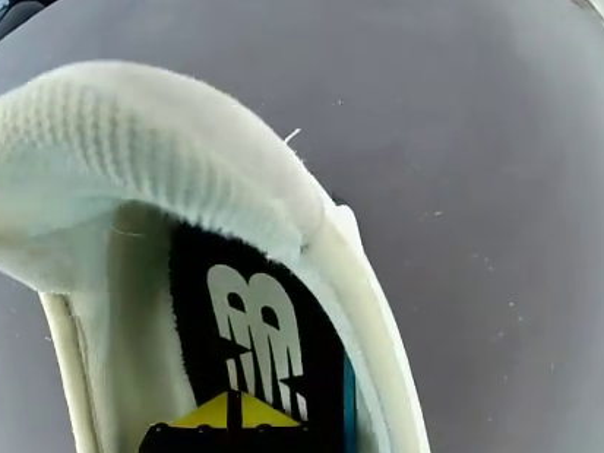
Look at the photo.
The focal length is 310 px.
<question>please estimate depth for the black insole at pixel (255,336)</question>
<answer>roughly 9 cm</answer>
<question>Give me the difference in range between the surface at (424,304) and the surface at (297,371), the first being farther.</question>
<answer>roughly 4 cm</answer>
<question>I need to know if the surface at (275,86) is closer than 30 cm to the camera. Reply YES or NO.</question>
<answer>YES</answer>
